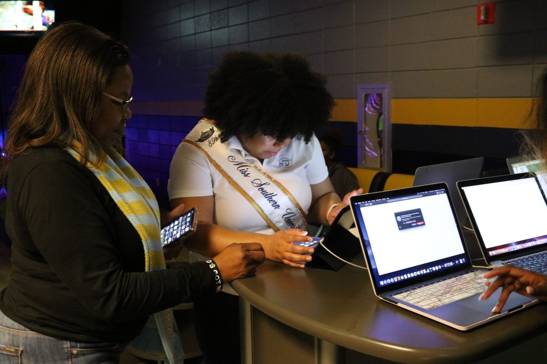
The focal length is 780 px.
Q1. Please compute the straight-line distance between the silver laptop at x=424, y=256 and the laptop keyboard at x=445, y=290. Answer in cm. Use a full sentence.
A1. distance from the silver laptop at x=424, y=256 to the laptop keyboard at x=445, y=290 is roughly 10 centimeters

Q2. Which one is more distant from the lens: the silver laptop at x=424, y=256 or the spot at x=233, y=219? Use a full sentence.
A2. When the silver laptop at x=424, y=256 and the spot at x=233, y=219 are compared by camera distance, the farther is the spot at x=233, y=219.

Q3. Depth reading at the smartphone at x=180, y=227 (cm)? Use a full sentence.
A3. The distance between the lens and the smartphone at x=180, y=227 is 183 centimeters.

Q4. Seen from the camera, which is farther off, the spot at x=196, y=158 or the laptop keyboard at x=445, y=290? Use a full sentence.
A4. Of the pair the spot at x=196, y=158 and the laptop keyboard at x=445, y=290, the one farther out is the spot at x=196, y=158.

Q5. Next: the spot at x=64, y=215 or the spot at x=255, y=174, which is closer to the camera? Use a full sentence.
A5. From the camera's viewpoint, the closer of the spot at x=64, y=215 and the spot at x=255, y=174 is the spot at x=64, y=215.

